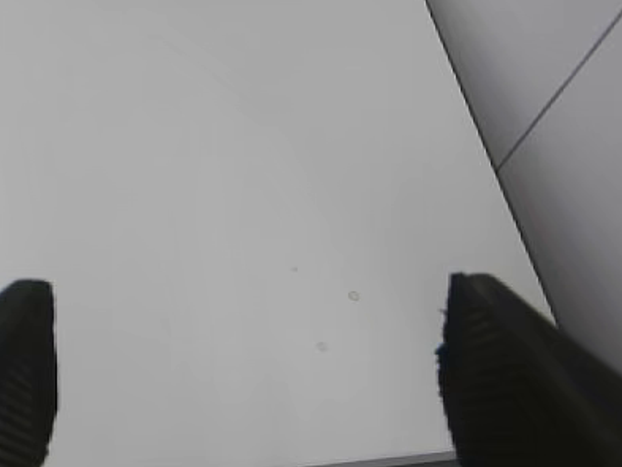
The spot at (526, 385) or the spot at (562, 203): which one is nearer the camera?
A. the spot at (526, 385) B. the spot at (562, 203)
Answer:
A
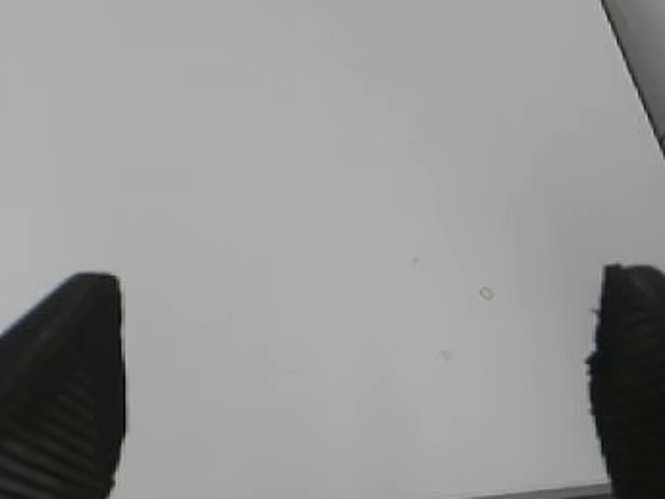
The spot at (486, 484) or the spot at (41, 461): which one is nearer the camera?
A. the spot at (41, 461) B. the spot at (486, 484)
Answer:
A
